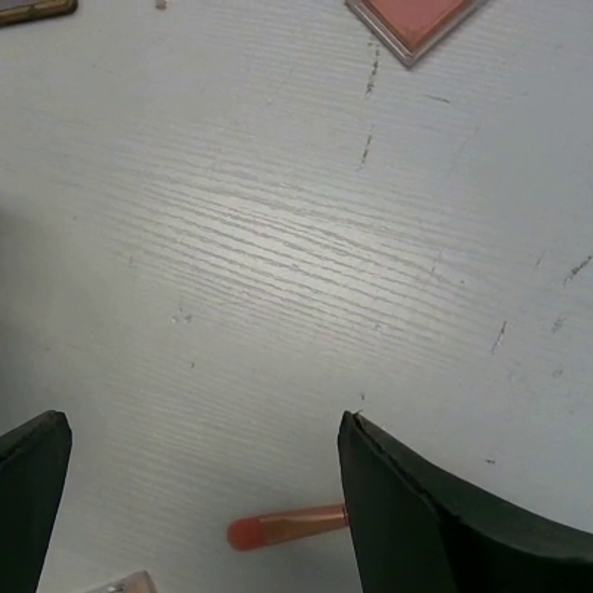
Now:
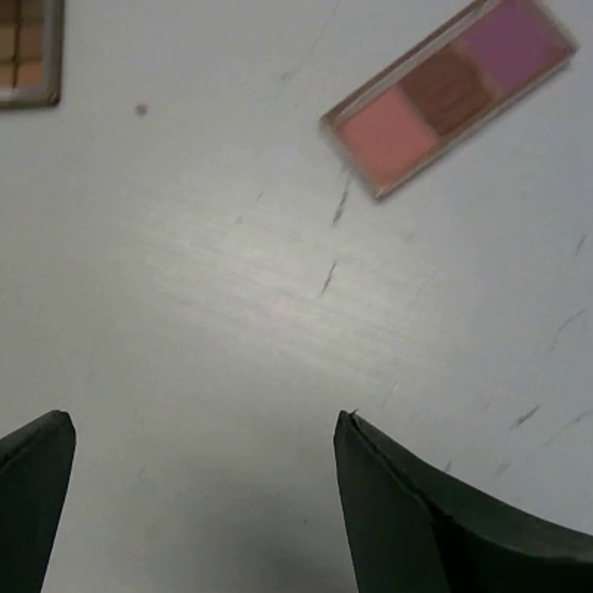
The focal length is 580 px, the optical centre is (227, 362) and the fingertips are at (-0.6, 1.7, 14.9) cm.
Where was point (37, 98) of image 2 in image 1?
[55, 5]
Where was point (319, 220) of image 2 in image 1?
[350, 95]
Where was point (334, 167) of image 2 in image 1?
[363, 35]
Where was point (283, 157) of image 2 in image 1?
[311, 33]
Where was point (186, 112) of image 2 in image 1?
[207, 3]
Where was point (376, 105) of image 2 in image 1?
out of view
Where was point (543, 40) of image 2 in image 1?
out of view
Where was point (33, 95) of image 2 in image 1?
[50, 4]
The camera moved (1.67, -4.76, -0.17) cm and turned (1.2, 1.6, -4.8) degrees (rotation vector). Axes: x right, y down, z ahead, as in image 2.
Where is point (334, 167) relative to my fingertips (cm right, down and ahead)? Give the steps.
Same point in image 1: (363, 35)
Lens distortion: small
With the camera's turn undone = (363, 35) rotated by (-1.2, -1.6, 4.8) degrees = (370, 64)
Shift in y = 64 - 167 = -103 px
Pixels from centre = 64 - 362 = -298 px
Depth = (focal length * move down - pixels from centre * move ahead) / shift = (580 * (-4.76) - (-298) * (-0.17)) / (-103) = (-2760.8 - 50.66) / (-103) = -2811.46 / (-103) = 27.3 cm
Right of the camera = (x - centre x) * depth / focal length = (334 - 227) * 27.3 / 580 = 5.0 cm
Down from the camera = (y - centre y) * depth / focal length = (167 - 362) * 27.3 / 580 = -9.2 cm
Offset = (right, down, depth) - fingertips = (5.0, -9.2, 27.3) - (-0.6, 1.7, 14.9) = (5.6, -10.9, 12.4) cm
Between the fingers? no
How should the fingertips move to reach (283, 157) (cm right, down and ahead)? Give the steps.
Same point in image 1: (311, 33)
Lens distortion: small
With the camera's turn undone = (311, 33) rotated by (-1.2, -1.6, 4.8) degrees = (320, 58)
Shift in y = 58 - 157 = -99 px
Pixels from centre = 58 - 362 = -304 px
Depth = (focal length * move down - pixels from centre * move ahead) / shift = (580 * (-4.76) - (-304) * (-0.17)) / (-99) = (-2760.8 - 51.68) / (-99) = -2812.48 / (-99) = 28.4 cm
Right of the camera = (x - centre x) * depth / focal length = (283 - 227) * 28.4 / 580 = 2.7 cm
Down from the camera = (y - centre y) * depth / focal length = (157 - 362) * 28.4 / 580 = -10.0 cm
Offset = (right, down, depth) - fingertips = (2.7, -10.0, 28.4) - (-0.6, 1.7, 14.9) = (3.3, -11.7, 13.5) cm
Between the fingers? no
